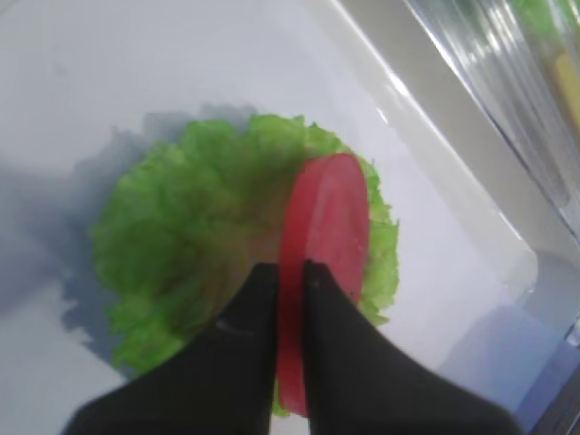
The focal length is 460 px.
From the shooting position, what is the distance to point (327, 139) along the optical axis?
6.53 inches

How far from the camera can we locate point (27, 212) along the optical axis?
0.154 metres

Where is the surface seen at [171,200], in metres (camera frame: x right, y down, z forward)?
(-0.039, -0.006, 0.152)

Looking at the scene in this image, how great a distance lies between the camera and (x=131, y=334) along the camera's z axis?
15.4cm

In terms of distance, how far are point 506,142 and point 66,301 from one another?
193mm

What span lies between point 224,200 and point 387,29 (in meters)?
0.101

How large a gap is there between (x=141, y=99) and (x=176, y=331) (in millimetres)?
81

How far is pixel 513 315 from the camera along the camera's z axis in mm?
270

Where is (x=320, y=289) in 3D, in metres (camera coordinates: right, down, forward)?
(0.007, 0.016, 0.102)

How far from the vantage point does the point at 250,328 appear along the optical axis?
0.279ft

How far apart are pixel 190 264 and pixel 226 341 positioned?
7.9 cm

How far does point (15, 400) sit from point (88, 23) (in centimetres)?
13.0

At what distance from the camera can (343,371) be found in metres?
0.069

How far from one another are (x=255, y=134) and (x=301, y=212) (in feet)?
0.157

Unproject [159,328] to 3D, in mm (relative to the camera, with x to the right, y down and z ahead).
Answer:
(-43, 37, 156)

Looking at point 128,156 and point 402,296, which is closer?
point 128,156

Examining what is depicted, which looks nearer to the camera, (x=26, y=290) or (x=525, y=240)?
(x=26, y=290)

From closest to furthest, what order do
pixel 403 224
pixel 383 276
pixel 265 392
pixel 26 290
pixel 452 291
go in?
1. pixel 265 392
2. pixel 26 290
3. pixel 383 276
4. pixel 403 224
5. pixel 452 291

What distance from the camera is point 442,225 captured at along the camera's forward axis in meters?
0.237

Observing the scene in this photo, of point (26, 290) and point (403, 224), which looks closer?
point (26, 290)

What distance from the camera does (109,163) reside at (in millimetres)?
162

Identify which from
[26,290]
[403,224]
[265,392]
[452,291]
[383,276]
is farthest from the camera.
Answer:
[452,291]

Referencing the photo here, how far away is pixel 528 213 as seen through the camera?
24.4 cm
